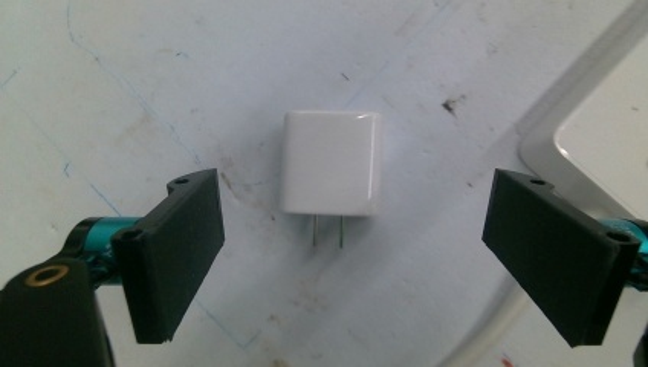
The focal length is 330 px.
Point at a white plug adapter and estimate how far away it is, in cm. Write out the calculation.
Location: (332, 162)
Edge pixels: (282, 177), (379, 180)
Apparent span = √((379 − 282)² + (180 − 177)²) = 97 px
True span ≈ 4.5 cm
Distance from the camera = focal length × true span ÷ apparent span = 330 × 4.5 ÷ 97 = 15.3 cm
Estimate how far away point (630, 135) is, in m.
0.141
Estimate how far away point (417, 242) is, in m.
0.171
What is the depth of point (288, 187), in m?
0.152
